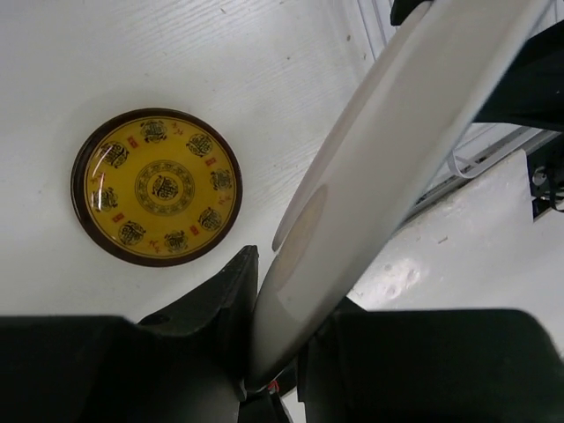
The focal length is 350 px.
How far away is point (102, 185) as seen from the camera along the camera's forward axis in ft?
1.012

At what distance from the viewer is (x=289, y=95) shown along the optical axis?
35.1 cm

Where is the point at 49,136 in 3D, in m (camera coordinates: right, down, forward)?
(-0.198, -0.068, 0.287)

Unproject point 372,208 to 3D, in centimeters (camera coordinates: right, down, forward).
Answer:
(1.5, -0.1, 5.8)

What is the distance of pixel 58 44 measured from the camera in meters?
0.272

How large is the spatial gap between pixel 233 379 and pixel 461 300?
0.545 meters

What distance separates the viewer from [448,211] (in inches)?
18.59

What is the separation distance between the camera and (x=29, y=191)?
0.964 ft

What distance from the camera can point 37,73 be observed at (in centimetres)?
27.3

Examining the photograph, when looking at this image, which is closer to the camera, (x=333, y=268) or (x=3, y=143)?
(x=333, y=268)

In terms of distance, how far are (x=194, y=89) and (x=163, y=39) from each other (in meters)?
0.047

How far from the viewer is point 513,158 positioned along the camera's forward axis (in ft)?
1.603

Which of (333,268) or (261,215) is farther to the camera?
(261,215)

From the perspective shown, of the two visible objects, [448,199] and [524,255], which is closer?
[448,199]

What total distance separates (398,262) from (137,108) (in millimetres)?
364

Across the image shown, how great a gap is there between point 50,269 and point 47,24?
208 mm

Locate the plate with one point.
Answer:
[397,150]

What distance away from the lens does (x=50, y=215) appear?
305 millimetres
